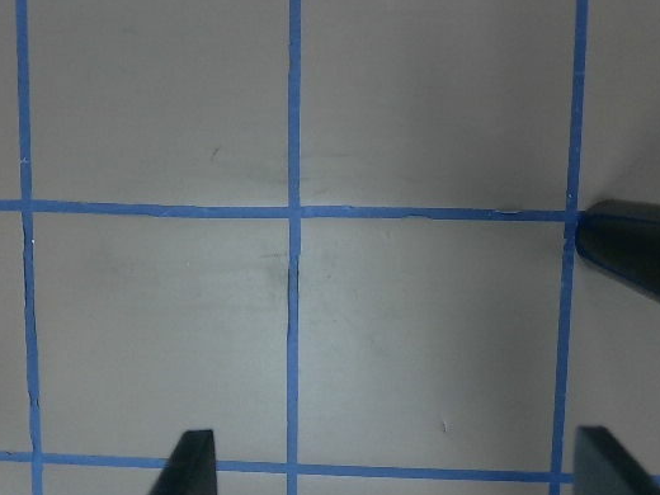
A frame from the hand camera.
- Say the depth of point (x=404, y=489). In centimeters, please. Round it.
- I'd say 55cm.
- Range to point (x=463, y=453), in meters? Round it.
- I'd estimate 0.54m.
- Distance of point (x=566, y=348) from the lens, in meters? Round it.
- 0.52m or so.
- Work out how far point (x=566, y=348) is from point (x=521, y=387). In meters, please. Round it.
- Straight line: 0.05m.
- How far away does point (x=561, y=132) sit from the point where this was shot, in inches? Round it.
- 20in or so.
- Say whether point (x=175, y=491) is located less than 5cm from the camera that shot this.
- No
